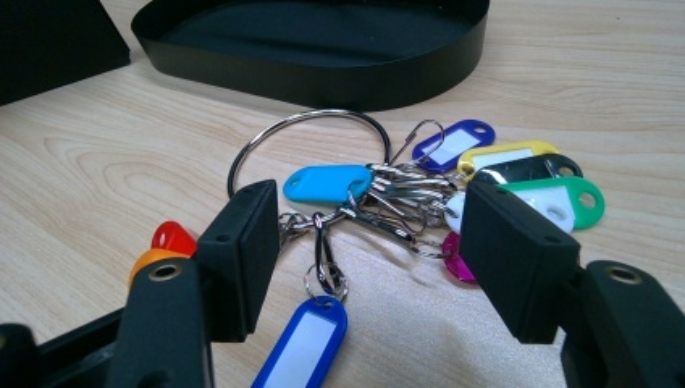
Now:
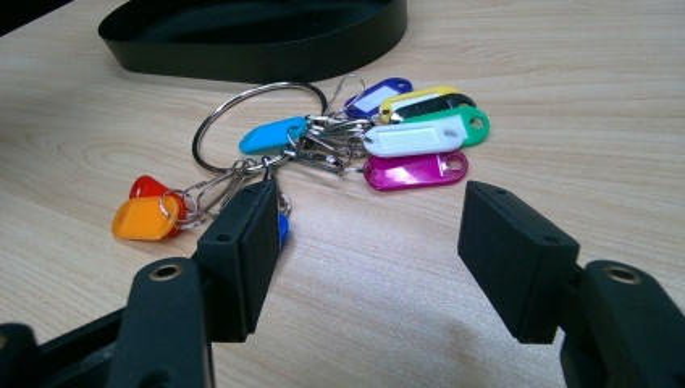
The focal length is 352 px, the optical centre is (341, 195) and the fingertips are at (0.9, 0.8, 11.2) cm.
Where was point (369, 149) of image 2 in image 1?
[451, 225]
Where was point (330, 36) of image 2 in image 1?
[398, 63]
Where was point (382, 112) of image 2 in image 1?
[463, 169]
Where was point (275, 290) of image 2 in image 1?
out of view
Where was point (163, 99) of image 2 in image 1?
[197, 113]
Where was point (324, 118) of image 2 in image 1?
[390, 169]
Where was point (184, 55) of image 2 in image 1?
[224, 65]
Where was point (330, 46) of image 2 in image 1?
[397, 74]
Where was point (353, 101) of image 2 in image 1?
[422, 146]
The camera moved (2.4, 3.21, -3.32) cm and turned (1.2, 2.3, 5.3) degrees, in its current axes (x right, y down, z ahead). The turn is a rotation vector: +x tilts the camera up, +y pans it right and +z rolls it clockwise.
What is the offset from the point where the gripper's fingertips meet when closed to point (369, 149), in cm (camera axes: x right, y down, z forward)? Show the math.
Same point in image 1: (451, 225)
Lens distortion: small
With the camera's turn undone = (451, 225) rotated by (-1.2, -2.3, -5.3) degrees = (438, 222)
Shift in y = 222 - 149 = 73 px
Pixels from centre = 222 - 195 = 27 px
Depth = (focal length * move down - pixels from centre * move ahead) / shift = (352 * 3.21 - 27 * (-3.32)) / 73 = (1129.92 - (-89.64)) / 73 = 1219.56 / 73 = 16.7 cm
Right of the camera = (x - centre x) * depth / focal length = (369 - 341) * 16.7 / 352 = 1.3 cm
Down from the camera = (y - centre y) * depth / focal length = (149 - 195) * 16.7 / 352 = -2.2 cm
From the fingertips = (right, down, depth) - fingertips = (1.3, -2.2, 16.7) - (0.9, 0.8, 11.2) = (0.4, -3.0, 5.5) cm
If I closed now, would that point be between the fingertips? no
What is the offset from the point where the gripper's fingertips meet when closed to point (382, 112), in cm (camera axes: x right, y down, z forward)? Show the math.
Same point in image 1: (463, 169)
Lens distortion: small
With the camera's turn undone = (463, 169) rotated by (-1.2, -2.3, -5.3) degrees = (445, 166)
Shift in x = 445 - 382 = 63 px
Pixels from centre = 445 - 341 = 104 px
Depth = (focal length * move right - pixels from centre * move ahead) / shift = (352 * 2.4 - 104 * (-3.32)) / 63 = (844.8 - (-345.28)) / 63 = 1190.08 / 63 = 18.9 cm
Right of the camera = (x - centre x) * depth / focal length = (382 - 341) * 18.9 / 352 = 2.2 cm
Down from the camera = (y - centre y) * depth / focal length = (112 - 195) * 18.9 / 352 = -4.5 cm
From the fingertips = (right, down, depth) - fingertips = (2.2, -4.5, 18.9) - (0.9, 0.8, 11.2) = (1.3, -5.3, 7.7) cm
If I closed now, would that point be between the fingertips? no
